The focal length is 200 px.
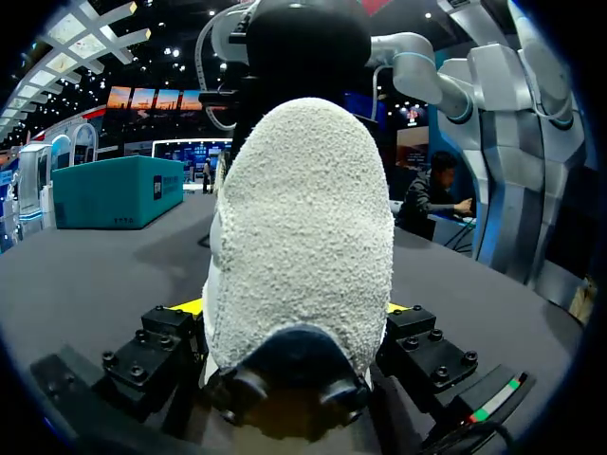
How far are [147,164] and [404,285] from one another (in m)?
0.48

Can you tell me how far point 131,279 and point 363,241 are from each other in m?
0.22

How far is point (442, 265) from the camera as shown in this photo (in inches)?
9.94

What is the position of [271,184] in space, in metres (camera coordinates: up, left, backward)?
(0.013, 0.008, -0.059)

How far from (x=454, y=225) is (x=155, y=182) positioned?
1.31 meters

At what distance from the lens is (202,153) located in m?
4.80

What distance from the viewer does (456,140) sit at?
46.3 cm

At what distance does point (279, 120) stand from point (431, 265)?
300 mm

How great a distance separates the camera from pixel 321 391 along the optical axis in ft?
0.14

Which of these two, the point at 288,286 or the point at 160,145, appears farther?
the point at 160,145

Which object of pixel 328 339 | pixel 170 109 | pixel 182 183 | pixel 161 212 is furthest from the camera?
pixel 170 109

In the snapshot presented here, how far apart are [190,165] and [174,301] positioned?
5.70 m

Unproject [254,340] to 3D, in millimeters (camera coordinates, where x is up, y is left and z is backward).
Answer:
(-33, 12, -51)

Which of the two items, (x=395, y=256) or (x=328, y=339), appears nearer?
(x=328, y=339)

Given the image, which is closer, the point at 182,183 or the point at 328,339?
the point at 328,339

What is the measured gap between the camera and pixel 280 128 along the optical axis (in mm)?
60

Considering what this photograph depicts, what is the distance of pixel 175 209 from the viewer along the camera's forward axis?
497 mm

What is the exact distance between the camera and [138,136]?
407.2cm

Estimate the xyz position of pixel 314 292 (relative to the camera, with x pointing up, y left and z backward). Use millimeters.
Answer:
(-18, -5, -54)

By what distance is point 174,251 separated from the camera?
236 mm

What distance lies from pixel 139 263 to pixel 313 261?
0.784ft

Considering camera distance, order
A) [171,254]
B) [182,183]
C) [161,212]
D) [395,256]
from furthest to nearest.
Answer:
1. [182,183]
2. [161,212]
3. [395,256]
4. [171,254]

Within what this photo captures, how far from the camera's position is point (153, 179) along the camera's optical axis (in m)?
0.35
